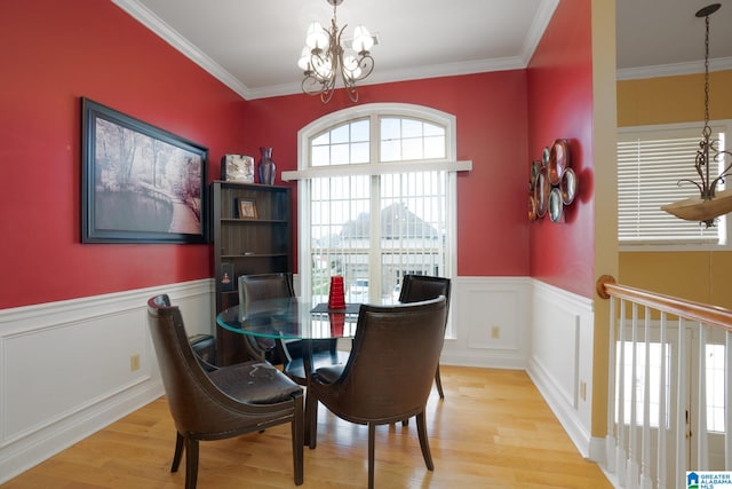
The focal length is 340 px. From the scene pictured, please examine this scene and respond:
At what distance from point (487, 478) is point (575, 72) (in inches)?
95.0

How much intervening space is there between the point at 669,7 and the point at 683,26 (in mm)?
374

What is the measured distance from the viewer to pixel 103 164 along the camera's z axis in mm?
2264

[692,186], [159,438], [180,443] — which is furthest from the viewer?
[692,186]

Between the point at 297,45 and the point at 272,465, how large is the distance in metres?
3.20

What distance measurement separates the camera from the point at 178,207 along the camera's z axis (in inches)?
115

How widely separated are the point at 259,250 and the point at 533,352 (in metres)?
2.88

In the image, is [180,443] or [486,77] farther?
[486,77]

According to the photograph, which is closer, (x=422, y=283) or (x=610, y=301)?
(x=610, y=301)

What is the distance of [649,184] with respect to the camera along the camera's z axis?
3354 mm

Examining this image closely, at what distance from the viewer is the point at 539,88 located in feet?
9.45

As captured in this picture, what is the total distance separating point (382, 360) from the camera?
59.9 inches

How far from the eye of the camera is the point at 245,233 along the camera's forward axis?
11.6 ft

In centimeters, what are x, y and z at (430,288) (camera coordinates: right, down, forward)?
(48, 33, 253)

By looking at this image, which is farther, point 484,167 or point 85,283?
point 484,167

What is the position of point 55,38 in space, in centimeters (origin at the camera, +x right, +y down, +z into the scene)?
(-184, -122, 199)

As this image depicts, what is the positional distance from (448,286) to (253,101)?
3115 mm

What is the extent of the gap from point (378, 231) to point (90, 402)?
8.61 feet

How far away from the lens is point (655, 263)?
10.8ft

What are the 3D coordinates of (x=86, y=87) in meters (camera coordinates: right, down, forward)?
(-1.80, -1.01, 2.17)

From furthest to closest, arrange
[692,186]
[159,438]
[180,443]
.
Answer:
[692,186] → [159,438] → [180,443]

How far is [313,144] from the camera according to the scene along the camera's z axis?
3820mm

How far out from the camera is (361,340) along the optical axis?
151 centimetres
